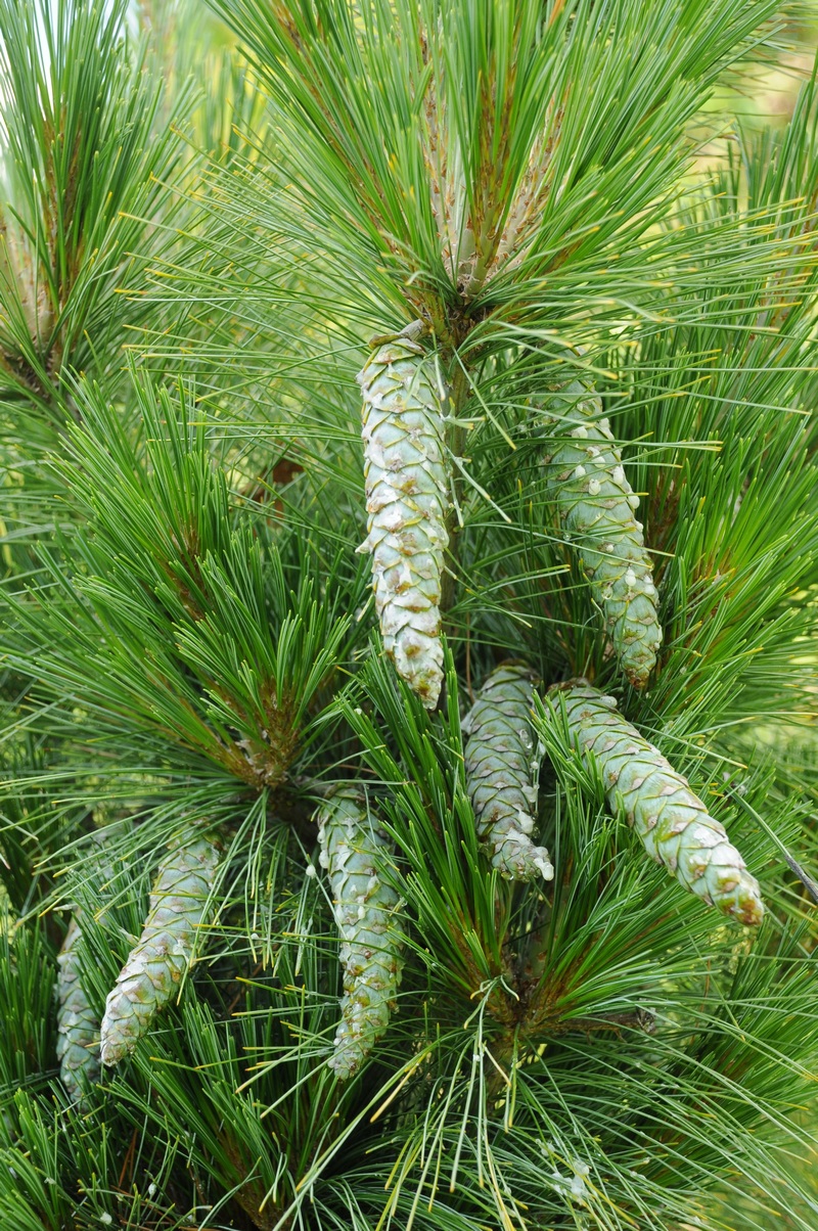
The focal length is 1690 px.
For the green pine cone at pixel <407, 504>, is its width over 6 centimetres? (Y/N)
N
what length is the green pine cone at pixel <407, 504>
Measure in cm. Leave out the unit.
14.5
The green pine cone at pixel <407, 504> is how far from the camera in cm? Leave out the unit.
65.3
